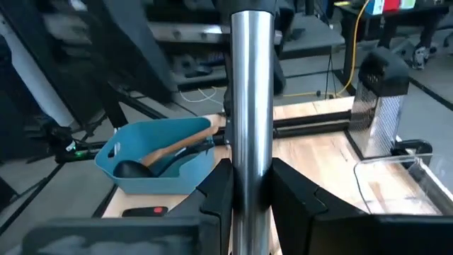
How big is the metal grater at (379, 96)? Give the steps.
True size ≈ 24.8 cm
Opposite edges: (367, 157), (389, 51)
Apparent size = √((389 - 367)² + (157 - 51)²) = 108 px
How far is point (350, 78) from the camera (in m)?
2.538
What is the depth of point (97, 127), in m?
2.750
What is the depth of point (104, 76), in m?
0.154
